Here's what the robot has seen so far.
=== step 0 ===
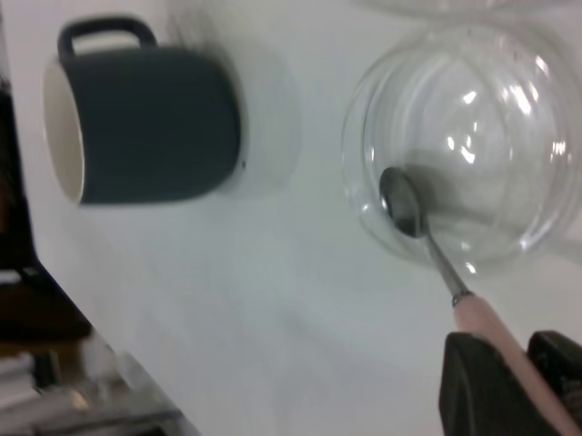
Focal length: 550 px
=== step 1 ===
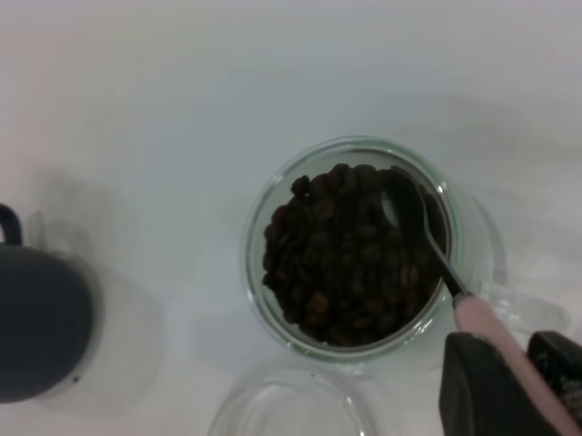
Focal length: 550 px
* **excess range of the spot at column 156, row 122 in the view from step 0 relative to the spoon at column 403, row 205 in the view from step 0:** 2.5 in
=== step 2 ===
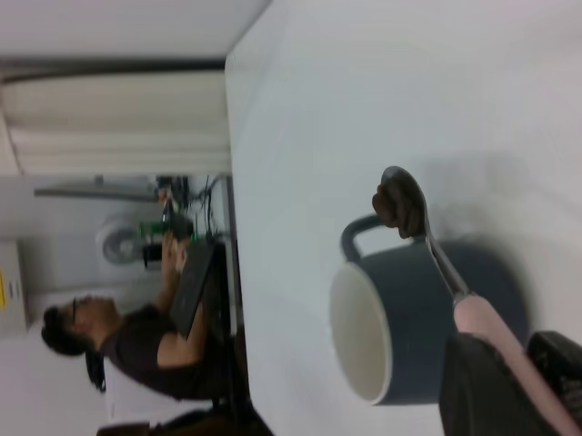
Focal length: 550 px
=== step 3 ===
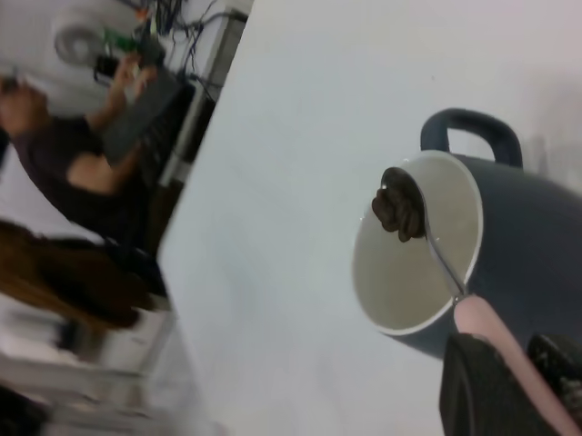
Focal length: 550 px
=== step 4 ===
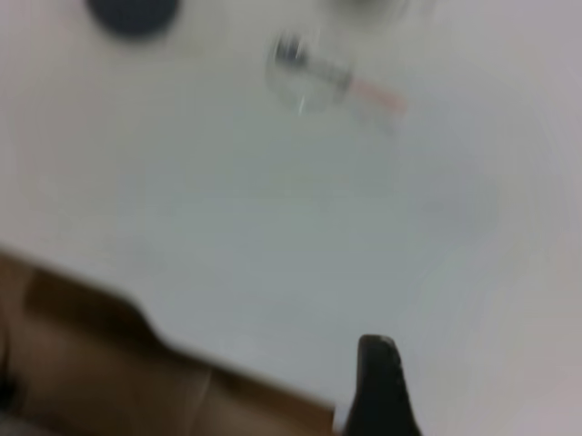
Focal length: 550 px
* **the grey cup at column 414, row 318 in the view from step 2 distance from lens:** 10.6 in
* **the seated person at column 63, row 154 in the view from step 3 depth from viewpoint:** 69.8 in
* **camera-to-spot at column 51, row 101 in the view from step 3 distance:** 97.5 in
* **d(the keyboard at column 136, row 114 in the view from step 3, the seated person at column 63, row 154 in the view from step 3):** 22.4 in
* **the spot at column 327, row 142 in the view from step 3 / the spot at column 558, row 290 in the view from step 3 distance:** 11.9 in
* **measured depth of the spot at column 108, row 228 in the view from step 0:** 22.0 in
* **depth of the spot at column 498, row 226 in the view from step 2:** 12.4 in
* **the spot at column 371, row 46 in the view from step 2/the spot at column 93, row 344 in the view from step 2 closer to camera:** The spot at column 371, row 46 in the view from step 2
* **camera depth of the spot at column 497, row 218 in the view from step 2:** 12.4 in
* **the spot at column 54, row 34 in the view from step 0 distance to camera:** 23.1 in
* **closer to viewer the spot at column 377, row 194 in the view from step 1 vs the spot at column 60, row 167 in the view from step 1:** The spot at column 377, row 194 in the view from step 1
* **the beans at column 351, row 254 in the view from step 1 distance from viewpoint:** 8.8 in
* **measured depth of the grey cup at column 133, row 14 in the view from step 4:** 21.2 in
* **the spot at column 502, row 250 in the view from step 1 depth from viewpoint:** 10.2 in
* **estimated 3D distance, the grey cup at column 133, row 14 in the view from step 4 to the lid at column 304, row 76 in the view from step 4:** 6.9 in
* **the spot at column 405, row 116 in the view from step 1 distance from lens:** 11.5 in
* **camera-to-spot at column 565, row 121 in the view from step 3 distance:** 11.0 in
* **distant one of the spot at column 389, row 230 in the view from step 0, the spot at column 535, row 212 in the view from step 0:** The spot at column 389, row 230 in the view from step 0
